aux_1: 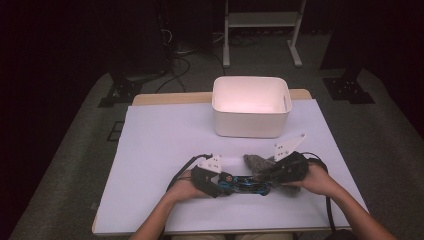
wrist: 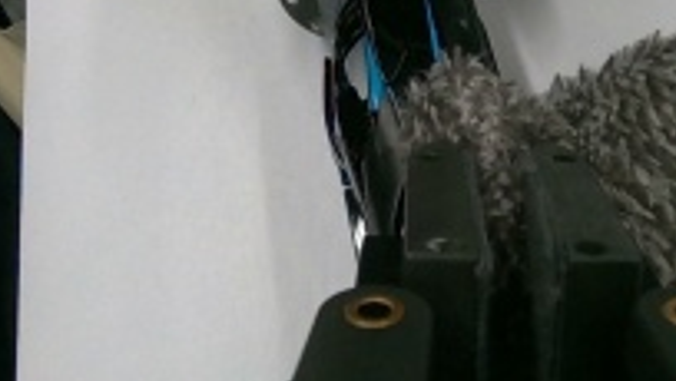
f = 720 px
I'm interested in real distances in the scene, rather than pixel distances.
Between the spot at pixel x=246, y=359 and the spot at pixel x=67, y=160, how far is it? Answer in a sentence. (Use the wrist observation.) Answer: That's roughly 8.2 centimetres.
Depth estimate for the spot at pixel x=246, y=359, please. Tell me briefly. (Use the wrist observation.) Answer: About 18.3 centimetres from the camera.
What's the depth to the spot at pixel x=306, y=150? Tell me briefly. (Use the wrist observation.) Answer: About 20.3 centimetres.
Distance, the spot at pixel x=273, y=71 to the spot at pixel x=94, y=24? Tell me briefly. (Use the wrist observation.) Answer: Best guess: 6.4 centimetres.
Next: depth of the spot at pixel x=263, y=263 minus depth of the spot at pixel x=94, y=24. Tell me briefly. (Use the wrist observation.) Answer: Around -4.5 centimetres, I think.
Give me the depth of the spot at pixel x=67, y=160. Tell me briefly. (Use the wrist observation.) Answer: 21.7 centimetres, roughly.
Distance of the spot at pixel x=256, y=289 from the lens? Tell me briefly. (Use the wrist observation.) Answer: 18.9 centimetres or so.
